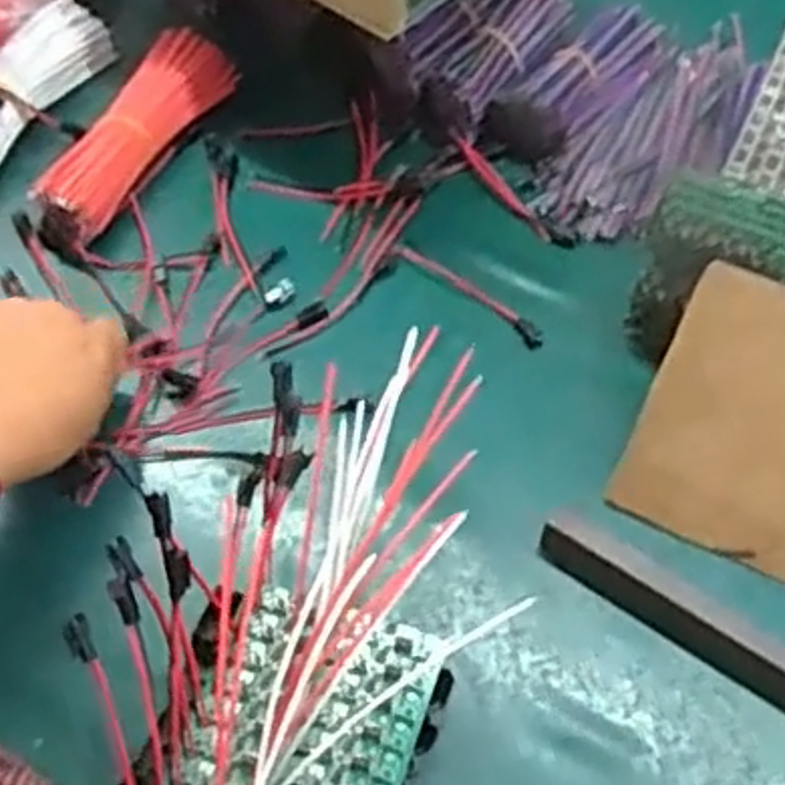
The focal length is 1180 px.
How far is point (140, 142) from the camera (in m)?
0.649
